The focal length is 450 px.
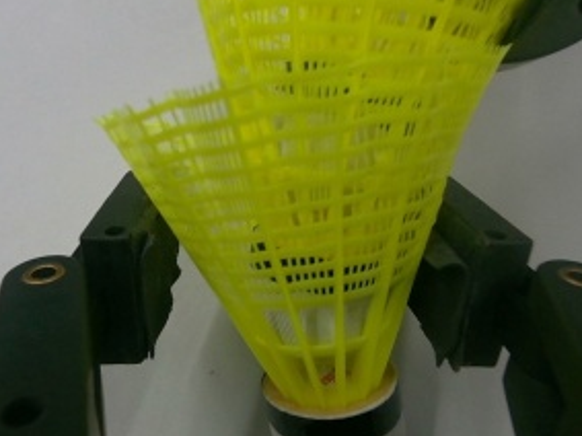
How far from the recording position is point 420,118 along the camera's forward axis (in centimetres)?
6.5

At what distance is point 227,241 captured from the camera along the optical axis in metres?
0.070

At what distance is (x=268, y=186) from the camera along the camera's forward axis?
0.213 feet

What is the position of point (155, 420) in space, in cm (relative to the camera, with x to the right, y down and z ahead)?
(-3.3, 4.9, 10.5)

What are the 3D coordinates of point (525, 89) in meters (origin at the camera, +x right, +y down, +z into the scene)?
(0.078, -0.043, 0.155)

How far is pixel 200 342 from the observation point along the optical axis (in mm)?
115

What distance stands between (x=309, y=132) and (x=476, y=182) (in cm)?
9.0

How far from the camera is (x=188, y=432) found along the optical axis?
104 millimetres

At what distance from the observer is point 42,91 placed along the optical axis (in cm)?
16.9

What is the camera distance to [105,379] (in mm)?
110

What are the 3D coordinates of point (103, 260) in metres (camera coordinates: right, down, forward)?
(-0.032, 0.007, 0.074)

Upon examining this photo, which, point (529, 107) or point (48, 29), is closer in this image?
point (529, 107)

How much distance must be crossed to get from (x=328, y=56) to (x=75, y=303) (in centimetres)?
5.1

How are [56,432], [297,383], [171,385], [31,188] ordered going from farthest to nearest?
[31,188], [171,385], [297,383], [56,432]

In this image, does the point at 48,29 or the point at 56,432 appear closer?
the point at 56,432

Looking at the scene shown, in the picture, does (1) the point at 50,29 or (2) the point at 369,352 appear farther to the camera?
(1) the point at 50,29

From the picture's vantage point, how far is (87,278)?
0.073 metres

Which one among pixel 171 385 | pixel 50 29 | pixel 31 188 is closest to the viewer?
pixel 171 385

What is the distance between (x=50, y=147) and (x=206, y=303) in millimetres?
87

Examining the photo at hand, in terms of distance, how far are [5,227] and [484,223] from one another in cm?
13.7

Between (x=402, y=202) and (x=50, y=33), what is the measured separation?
7.43 inches

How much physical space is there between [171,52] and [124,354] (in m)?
0.136

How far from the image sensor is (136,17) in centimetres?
19.0
